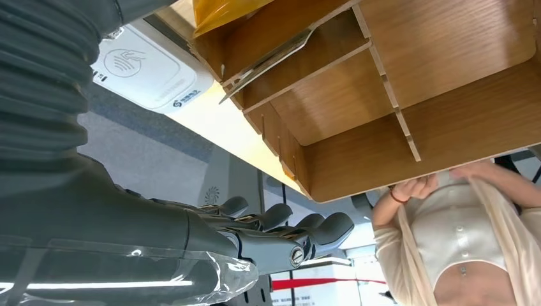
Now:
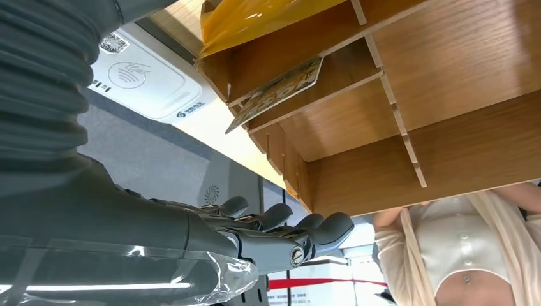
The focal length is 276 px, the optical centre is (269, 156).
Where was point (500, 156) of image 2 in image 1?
[491, 127]
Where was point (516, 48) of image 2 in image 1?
[501, 19]
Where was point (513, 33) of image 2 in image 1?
[498, 4]
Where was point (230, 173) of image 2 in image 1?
[230, 173]
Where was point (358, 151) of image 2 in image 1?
[352, 132]
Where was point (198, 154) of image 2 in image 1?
[197, 157]
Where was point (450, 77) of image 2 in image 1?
[439, 52]
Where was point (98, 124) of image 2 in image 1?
[97, 129]
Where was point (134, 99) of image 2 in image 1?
[130, 87]
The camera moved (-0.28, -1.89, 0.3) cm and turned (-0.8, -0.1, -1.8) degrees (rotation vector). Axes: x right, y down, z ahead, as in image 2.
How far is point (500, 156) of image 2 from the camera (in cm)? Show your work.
Same point in image 1: (491, 127)
Lens distortion: small
Corrected for the turn = (491, 127) rotated by (0.8, 0.1, 1.8) degrees = (493, 130)
Parallax in y = 130 − 156 = -26 px
Pixels from centre = 130 − 156 = -26 px
Depth = (focal length × move down − pixels from centre × move ahead) / parallax = (276 × (-1.89) − (-26) × 0.3) / (-26) = (-521.64 − (-7.8)) / (-26) = -513.84 / (-26) = 19.8 cm
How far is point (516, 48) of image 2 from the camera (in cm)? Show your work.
Same point in image 1: (501, 19)
Lens distortion: small
Corrected for the turn = (501, 19) rotated by (0.8, 0.1, 1.8) degrees = (508, 21)
Parallax in y = 21 − 48 = -27 px
Pixels from centre = 21 − 156 = -135 px
Depth = (focal length × move down − pixels from centre × move ahead) / parallax = (276 × (-1.89) − (-135) × 0.3) / (-27) = (-521.64 − (-40.5)) / (-27) = -481.14 / (-27) = 17.8 cm
